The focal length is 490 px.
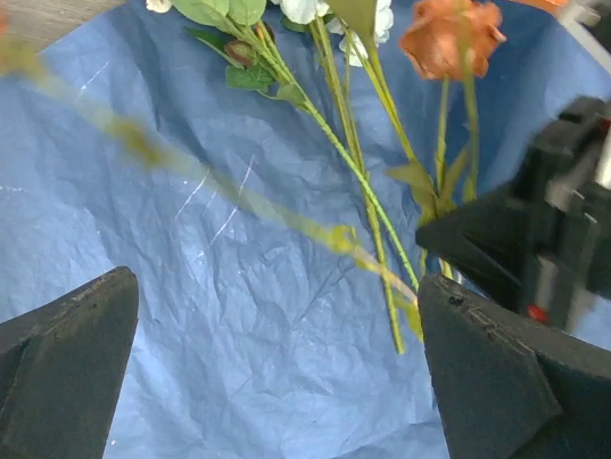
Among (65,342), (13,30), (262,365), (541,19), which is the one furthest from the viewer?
(262,365)

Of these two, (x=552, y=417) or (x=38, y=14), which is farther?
(x=38, y=14)

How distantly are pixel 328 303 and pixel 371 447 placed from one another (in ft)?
0.452

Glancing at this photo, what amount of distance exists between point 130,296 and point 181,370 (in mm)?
234

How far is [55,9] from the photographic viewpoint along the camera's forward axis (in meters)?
0.325

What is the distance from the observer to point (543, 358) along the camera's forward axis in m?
0.080

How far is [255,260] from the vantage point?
390 millimetres

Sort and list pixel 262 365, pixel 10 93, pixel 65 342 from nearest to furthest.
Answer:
pixel 65 342 < pixel 10 93 < pixel 262 365

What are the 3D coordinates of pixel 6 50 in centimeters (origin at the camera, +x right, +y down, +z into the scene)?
(-19.6, -11.7, 30.8)

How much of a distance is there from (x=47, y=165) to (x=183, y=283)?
122 mm

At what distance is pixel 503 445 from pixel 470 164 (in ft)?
1.151

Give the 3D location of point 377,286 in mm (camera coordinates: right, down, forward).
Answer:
(64, 51, 444)

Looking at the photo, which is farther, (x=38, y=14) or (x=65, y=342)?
(x=38, y=14)

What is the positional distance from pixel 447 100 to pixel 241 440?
13.49 inches

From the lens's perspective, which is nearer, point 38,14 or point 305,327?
point 38,14

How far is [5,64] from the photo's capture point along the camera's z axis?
304 mm

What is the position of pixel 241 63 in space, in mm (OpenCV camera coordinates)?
(-48, -124, 363)

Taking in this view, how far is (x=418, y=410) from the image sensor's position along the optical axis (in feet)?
1.529

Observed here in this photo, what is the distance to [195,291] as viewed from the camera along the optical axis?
36.2 centimetres

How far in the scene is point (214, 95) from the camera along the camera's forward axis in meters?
0.374

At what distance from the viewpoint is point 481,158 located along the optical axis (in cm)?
40.1

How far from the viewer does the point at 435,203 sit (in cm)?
44.8

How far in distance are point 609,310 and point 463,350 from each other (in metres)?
0.366
